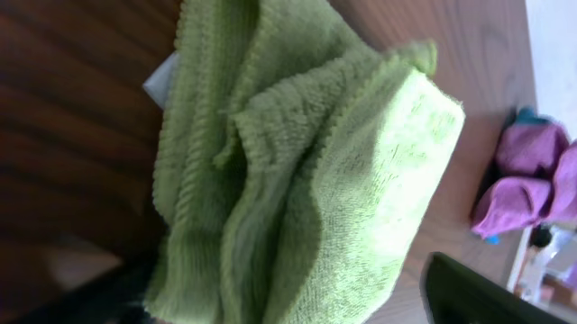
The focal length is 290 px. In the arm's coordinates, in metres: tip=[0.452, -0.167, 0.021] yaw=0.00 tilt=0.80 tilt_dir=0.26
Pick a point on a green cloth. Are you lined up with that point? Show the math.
Green cloth: pixel (311, 126)
Going straight down, the gripper lands at: (232, 231)
Gap right in the picture ≈ 0.004 m
Gap up in the picture ≈ 0.045 m
Picture right, in the arm's axes = (cos(yaw), sin(yaw)) = (cos(0.00), sin(0.00)) = (1.000, 0.000)
Picture up, in the arm's axes = (-sin(yaw), cos(yaw)) = (0.000, 1.000)
Move = gap right · picture right + gap up · picture up = 0.004 · (1.000, 0.000) + 0.045 · (0.000, 1.000) = (0.004, 0.045) m
Target = tip + move = (0.452, -0.167) + (0.004, 0.045) = (0.456, -0.122) m
Distance to move = √(0.004² + 0.045²) = 0.045 m
Lined up (within 0.02 m)? 0.045 ≥ 0.02, so no
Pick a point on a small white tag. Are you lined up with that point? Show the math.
Small white tag: pixel (157, 84)
Going straight down, the gripper lands at: (232, 231)
Gap right in the picture ≈ -0.024 m
Gap up in the picture ≈ 0.057 m
Picture right, in the arm's axes = (cos(yaw), sin(yaw)) = (cos(0.00), sin(0.00)) = (1.000, 0.000)
Picture up, in the arm's axes = (-sin(yaw), cos(yaw)) = (0.000, 1.000)
Move = gap right · picture right + gap up · picture up = -0.024 · (1.000, 0.000) + 0.057 · (0.000, 1.000) = (-0.024, 0.057) m
Target = tip + move = (0.452, -0.167) + (-0.024, 0.057) = (0.428, -0.110) m
Distance to move = √((-0.024)² + 0.057²) = 0.062 m
Lined up (within 0.02 m)? 0.062 ≥ 0.02, so no
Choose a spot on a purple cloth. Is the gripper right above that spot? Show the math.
Purple cloth: pixel (532, 197)
Going straight down, the gripper lands at: (232, 231)
Gap right in the picture ≈ 0.412 m
Gap up in the picture ≈ -0.084 m, ignoring height (the point only appears above the landing spot because of the viewpoint)
Picture right, in the arm's axes = (cos(yaw), sin(yaw)) = (cos(0.00), sin(0.00)) = (1.000, 0.000)
Picture up, in the arm's axes = (-sin(yaw), cos(yaw)) = (0.000, 1.000)
Move = gap right · picture right + gap up · picture up = 0.412 · (1.000, 0.000) + (-0.084) · (0.000, 1.000) = (0.412, -0.084) m
Target = tip + move = (0.452, -0.167) + (0.412, -0.084) = (0.864, -0.251) m
Distance to move = √(0.412² + (-0.084)²) = 0.420 m
Lined up (within 0.02 m)? 0.420 ≥ 0.02, so no
